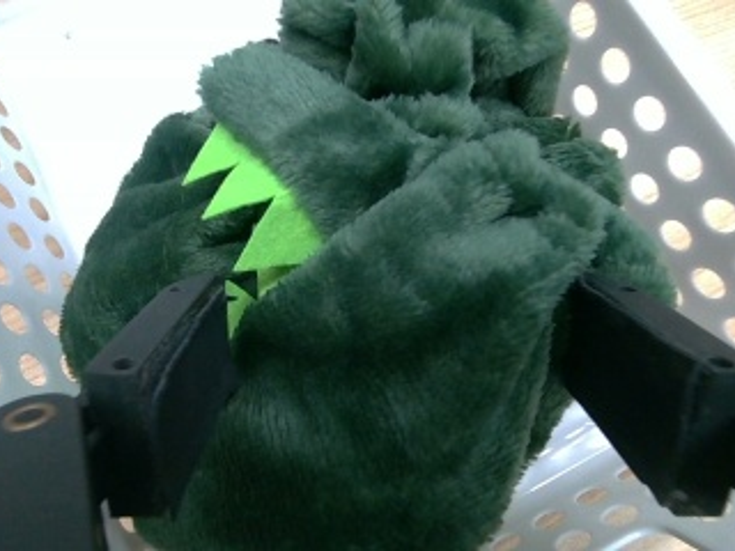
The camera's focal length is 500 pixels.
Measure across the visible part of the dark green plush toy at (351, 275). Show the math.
Actual span ≈ 13.3 cm
Endpoints: (79, 275), (667, 275)
Apparent span = 667 - 79 = 588 px
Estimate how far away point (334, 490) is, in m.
0.084
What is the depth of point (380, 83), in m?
0.112
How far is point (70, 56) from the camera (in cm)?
18.6
